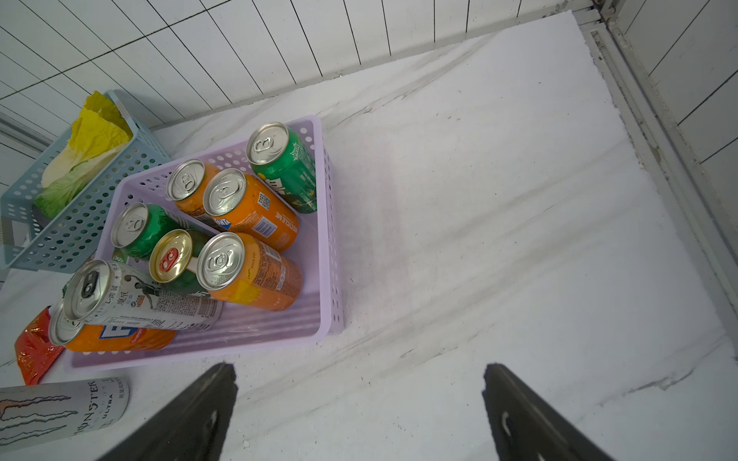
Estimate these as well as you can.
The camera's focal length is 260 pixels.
Question: Out of the lilac basket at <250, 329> and the orange can at <242, 204>, which is closer to the end effector?
Answer: the orange can

Question: The slim silver-white can at <57, 410> — depth (cm)?
Answer: around 28.5 centimetres

Question: Looking at this frame, should the TCP go left to align with the slim silver-white can at <57, 410>? Return a boolean.
Answer: true

Question: What's the vertical misalignment between the gripper heading and the slim silver-white can at <57, 410>, seen in the wrist cam (cm)?
Answer: 20.6 centimetres down

